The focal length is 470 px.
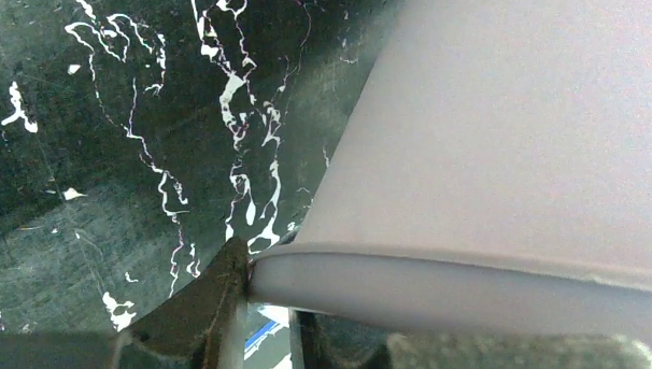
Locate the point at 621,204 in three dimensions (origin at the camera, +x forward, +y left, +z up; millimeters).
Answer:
(83, -49, -4)

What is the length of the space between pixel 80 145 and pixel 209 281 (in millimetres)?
75

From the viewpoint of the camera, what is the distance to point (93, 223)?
0.527ft

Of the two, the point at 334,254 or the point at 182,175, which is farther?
the point at 182,175

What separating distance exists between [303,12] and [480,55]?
11.1 cm

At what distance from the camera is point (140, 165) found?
166 millimetres

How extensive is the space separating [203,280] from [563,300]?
7.2 cm

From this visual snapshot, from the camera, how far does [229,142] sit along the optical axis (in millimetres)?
199

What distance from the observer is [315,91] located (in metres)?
0.233

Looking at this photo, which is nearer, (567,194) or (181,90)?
(567,194)

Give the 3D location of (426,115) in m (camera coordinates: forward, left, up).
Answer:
(0.106, -0.022, 0.015)

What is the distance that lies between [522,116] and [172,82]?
0.116 m

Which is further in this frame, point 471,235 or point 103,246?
point 103,246

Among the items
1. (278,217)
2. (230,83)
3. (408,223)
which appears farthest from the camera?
(278,217)

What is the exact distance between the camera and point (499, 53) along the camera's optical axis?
0.107m

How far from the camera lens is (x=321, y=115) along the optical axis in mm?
246

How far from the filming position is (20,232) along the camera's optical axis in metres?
0.139

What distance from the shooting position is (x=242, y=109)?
19.7 cm

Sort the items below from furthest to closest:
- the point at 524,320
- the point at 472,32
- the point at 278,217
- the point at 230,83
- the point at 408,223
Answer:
the point at 278,217 > the point at 230,83 > the point at 472,32 > the point at 408,223 > the point at 524,320

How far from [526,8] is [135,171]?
0.436 feet

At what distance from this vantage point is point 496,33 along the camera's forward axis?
0.362 feet

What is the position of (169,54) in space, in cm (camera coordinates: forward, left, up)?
(15.6, 5.4, 4.5)

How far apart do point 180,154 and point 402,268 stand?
12.4 centimetres
